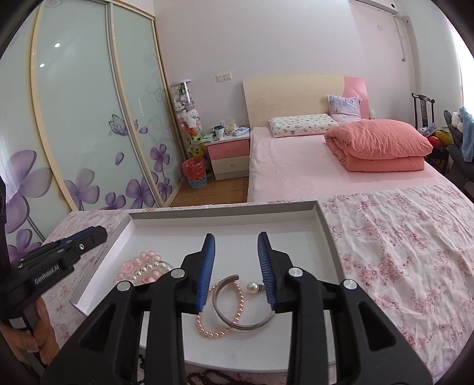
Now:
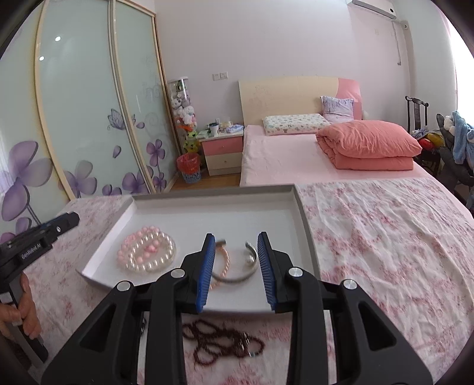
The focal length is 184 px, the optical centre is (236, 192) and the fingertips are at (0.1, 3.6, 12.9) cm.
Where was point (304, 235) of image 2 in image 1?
[331, 262]
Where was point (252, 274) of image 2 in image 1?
[267, 321]
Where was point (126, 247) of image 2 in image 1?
[123, 276]
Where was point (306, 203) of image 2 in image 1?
[329, 222]
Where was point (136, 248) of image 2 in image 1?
[134, 279]
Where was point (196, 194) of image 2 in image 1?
[202, 212]
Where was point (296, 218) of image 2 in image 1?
[320, 241]
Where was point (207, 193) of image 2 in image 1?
[215, 210]
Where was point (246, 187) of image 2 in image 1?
[261, 204]
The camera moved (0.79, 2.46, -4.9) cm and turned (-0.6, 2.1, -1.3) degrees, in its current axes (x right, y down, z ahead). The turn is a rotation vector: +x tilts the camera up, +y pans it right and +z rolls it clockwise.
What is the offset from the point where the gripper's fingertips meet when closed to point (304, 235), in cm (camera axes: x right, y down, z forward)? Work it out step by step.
Same point in image 1: (331, 262)
Lens distortion: too large to triangulate
Depth by eye ~ 21.8 cm
Right of the camera ~ 8.7 cm
Down from the camera ~ 5.5 cm
From the fingertips = (right, down, depth) - fingertips = (8.7, 5.5, 21.8) - (0.1, 3.6, 12.9) = (8.6, 1.9, 8.9) cm
Between the fingers? no
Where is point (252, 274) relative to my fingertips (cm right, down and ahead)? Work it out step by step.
Same point in image 1: (267, 321)
Lens distortion: too large to triangulate
Depth by eye ~ 19.6 cm
Right of the camera ~ 1.8 cm
Down from the camera ~ 9.4 cm
From the fingertips = (right, down, depth) - fingertips = (1.8, 9.4, 19.6) - (0.1, 3.6, 12.9) = (1.7, 5.8, 6.7) cm
Between the fingers? no
